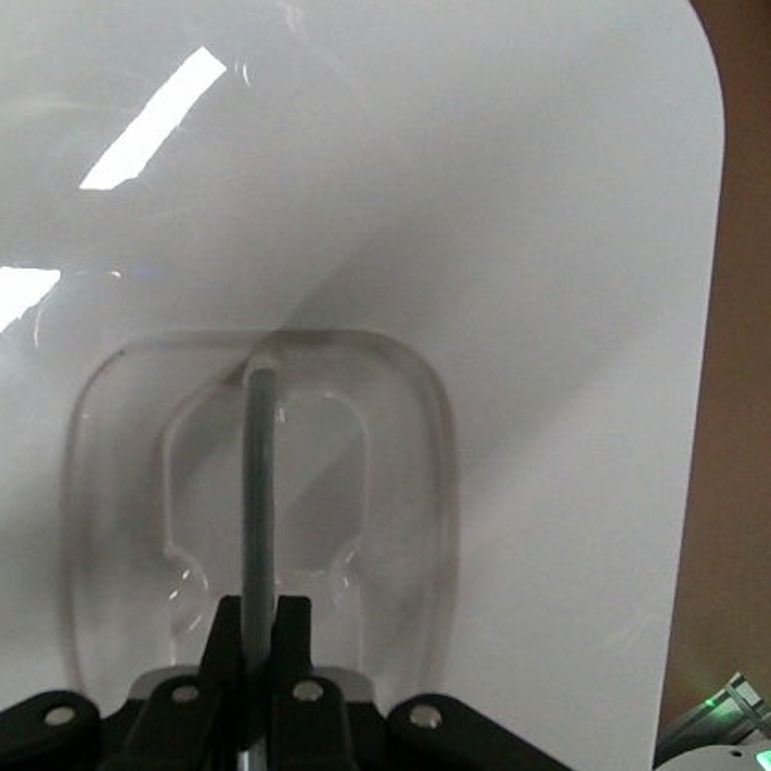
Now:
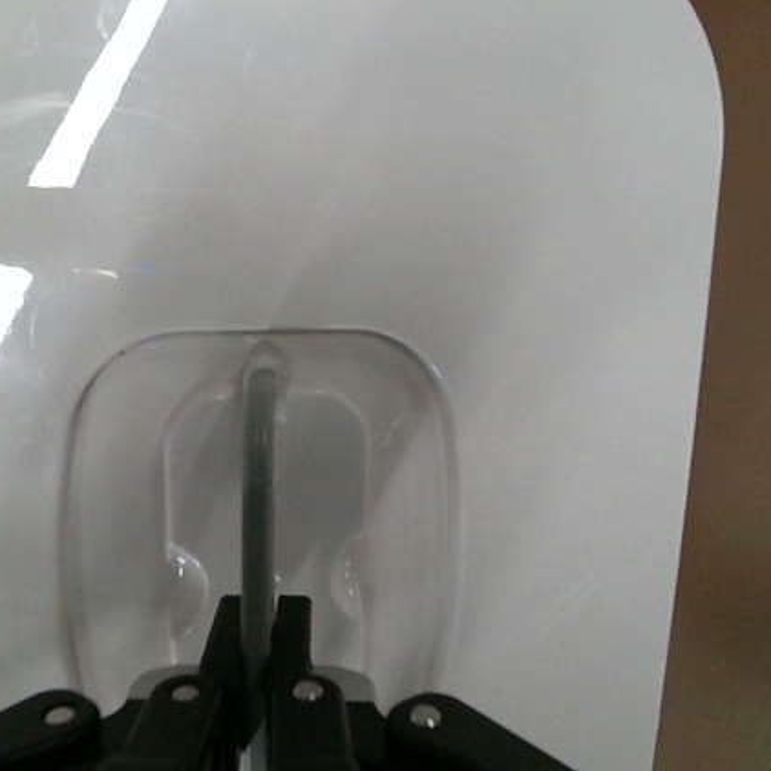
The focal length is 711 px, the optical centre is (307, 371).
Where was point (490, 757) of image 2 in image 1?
on the gripper
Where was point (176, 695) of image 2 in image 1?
on the gripper
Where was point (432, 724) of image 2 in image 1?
on the gripper
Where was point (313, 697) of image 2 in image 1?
on the gripper
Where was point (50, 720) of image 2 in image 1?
on the gripper
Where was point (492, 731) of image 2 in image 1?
on the gripper
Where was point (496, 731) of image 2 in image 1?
on the gripper
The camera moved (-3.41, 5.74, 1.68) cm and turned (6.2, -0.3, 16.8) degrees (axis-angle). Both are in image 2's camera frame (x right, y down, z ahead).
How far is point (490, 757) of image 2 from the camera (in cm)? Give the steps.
Same point in image 1: it moves with the camera, so can't triangulate
Estimated depth: about 9.9 cm
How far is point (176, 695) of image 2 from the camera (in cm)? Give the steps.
Same point in image 1: it moves with the camera, so can't triangulate
Estimated depth: about 11.6 cm
